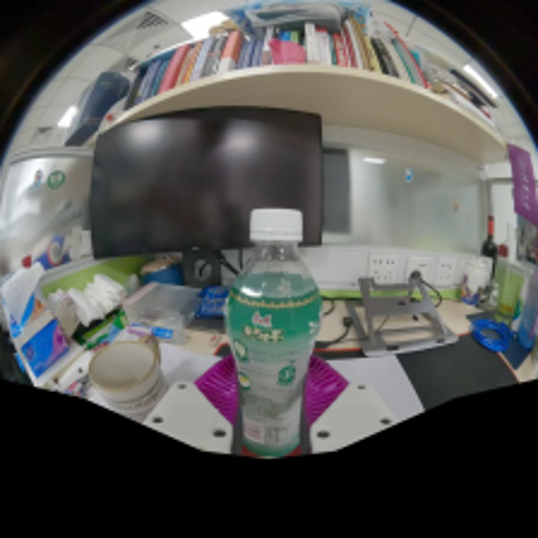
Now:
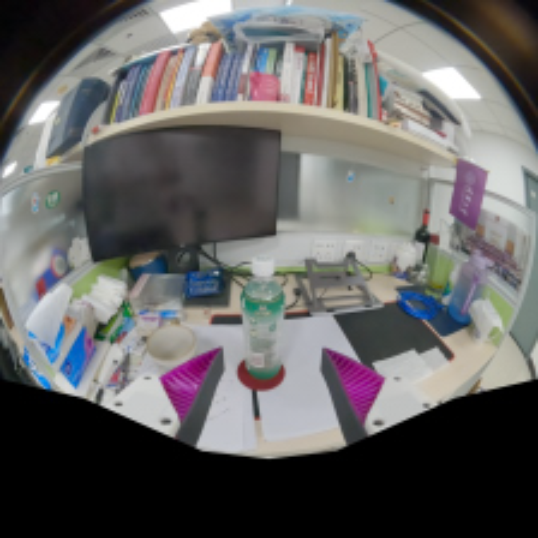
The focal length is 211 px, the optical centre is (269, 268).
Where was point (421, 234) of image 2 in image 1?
[488, 246]
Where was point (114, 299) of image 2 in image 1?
[103, 301]
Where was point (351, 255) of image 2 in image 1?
[417, 275]
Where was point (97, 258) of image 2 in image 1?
[98, 253]
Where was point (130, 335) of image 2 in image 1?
[110, 346]
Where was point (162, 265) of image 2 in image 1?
[176, 275]
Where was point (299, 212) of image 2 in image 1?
[351, 220]
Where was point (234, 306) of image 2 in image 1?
hidden
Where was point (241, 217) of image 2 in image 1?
hidden
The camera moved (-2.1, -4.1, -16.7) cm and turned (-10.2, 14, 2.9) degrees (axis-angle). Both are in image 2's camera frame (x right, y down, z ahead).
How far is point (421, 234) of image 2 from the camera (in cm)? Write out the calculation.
In image 1: (488, 246)
Lens distortion: too large to triangulate
Estimated depth ≈ 65.7 cm
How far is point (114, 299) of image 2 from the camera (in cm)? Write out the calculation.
In image 1: (103, 301)
Lens distortion: too large to triangulate
Estimated depth ≈ 41.0 cm
